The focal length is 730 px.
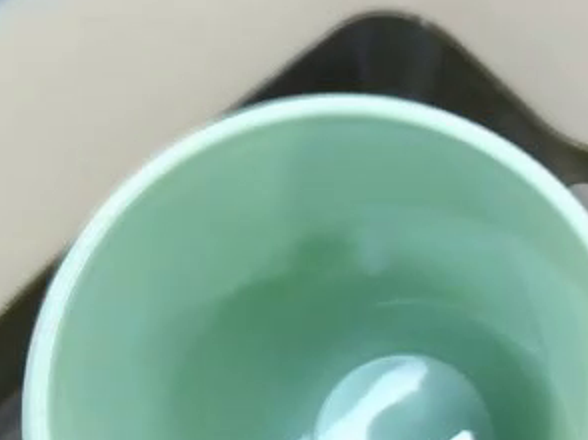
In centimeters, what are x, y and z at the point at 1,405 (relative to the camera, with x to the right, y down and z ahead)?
(-11.8, 7.2, 26.7)

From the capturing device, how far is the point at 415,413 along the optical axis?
0.184 m

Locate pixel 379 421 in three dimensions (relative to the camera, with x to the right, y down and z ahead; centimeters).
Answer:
(2.3, 5.3, 18.6)

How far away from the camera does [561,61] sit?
28.9 cm

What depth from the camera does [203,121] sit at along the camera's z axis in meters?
0.293

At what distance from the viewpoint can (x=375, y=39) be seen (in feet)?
0.927

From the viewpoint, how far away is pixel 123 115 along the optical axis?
0.982 feet

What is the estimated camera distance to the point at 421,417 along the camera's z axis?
0.184 meters

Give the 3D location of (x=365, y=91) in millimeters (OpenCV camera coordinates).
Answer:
(28, -52, 289)

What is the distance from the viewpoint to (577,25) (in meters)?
0.294

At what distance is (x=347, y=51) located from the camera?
283mm

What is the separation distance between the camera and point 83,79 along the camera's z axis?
0.309 m

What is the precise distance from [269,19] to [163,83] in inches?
2.09
